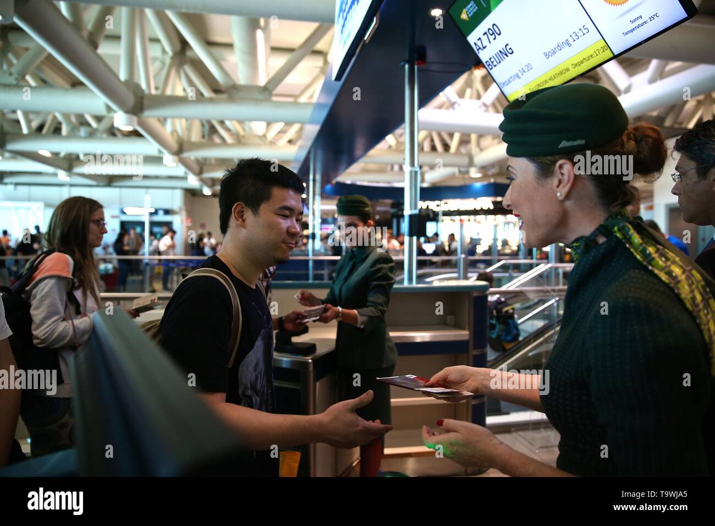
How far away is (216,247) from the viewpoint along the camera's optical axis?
17.2 meters

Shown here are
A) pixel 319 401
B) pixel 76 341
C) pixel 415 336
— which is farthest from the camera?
pixel 415 336

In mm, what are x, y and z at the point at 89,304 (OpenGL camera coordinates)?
(-1398, -217, -2439)

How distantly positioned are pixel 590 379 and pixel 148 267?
34.5 ft

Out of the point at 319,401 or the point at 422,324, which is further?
the point at 422,324

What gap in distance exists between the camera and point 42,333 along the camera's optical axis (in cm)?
213

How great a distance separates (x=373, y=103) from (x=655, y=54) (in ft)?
11.0

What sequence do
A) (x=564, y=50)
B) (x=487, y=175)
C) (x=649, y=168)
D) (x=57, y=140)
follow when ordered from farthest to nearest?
(x=487, y=175)
(x=57, y=140)
(x=564, y=50)
(x=649, y=168)

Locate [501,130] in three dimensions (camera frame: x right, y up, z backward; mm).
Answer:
(351, 323, -1135)

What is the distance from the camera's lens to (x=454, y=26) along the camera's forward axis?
12.5ft

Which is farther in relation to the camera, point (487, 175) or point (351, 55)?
point (487, 175)

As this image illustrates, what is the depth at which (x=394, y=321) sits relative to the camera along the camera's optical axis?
412cm

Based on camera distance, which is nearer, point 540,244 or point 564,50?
point 540,244

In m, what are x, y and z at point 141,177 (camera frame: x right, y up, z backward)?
(-10.26, 4.04, -22.20)

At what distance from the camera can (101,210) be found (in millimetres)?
2740

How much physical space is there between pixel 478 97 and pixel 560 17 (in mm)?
11745

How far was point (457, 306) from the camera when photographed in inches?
160

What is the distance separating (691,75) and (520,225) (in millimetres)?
7367

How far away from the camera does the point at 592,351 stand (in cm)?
84

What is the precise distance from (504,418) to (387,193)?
1629 centimetres

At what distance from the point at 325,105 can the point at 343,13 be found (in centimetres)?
329

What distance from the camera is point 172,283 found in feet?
39.4

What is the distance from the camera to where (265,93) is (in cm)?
884
